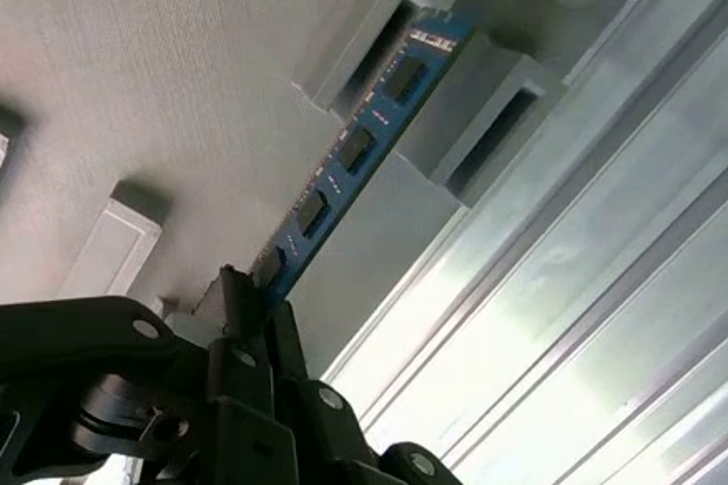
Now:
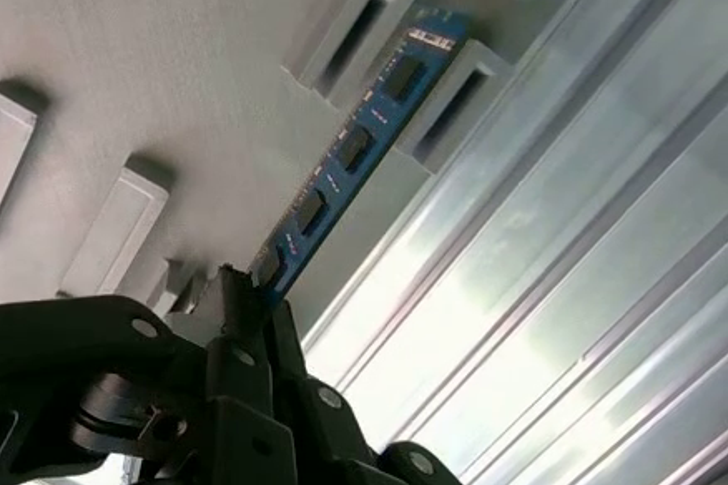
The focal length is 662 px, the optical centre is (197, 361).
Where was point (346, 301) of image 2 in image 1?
[363, 343]
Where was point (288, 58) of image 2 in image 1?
[300, 73]
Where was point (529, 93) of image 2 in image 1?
[576, 112]
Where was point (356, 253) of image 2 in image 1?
[375, 291]
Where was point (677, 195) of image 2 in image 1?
out of view
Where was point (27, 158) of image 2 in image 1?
[0, 186]
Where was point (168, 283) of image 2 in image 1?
hidden
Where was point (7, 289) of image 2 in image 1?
out of view
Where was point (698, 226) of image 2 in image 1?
out of view
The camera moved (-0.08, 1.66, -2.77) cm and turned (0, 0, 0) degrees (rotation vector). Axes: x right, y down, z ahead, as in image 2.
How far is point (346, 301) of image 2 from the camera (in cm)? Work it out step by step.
In image 1: (363, 343)
Lens distortion: small
Without the rotation = (363, 343) rotated by (0, 0, 0) degrees = (363, 343)
Shift in y = 343 − 301 = 42 px
Pixels from centre = 343 − 361 = -18 px
Depth = (focal length × move down − pixels from centre × move ahead) ÷ shift = (662 × 1.66 − (-18) × (-2.77)) ÷ 42 = (1098.92 − 49.86) ÷ 42 = 1049.06 ÷ 42 = 25.0 cm
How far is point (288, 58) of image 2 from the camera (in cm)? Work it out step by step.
In image 1: (300, 73)
Lens distortion: small
Without the rotation = (300, 73) rotated by (0, 0, 0) degrees = (300, 73)
Shift in y = 73 − 58 = 15 px
Pixels from centre = 73 − 361 = -288 px
Depth = (focal length × move down − pixels from centre × move ahead) ÷ shift = (662 × 1.66 − (-288) × (-2.77)) ÷ 15 = (1098.92 − 797.76) ÷ 15 = 301.16 ÷ 15 = 20.1 cm
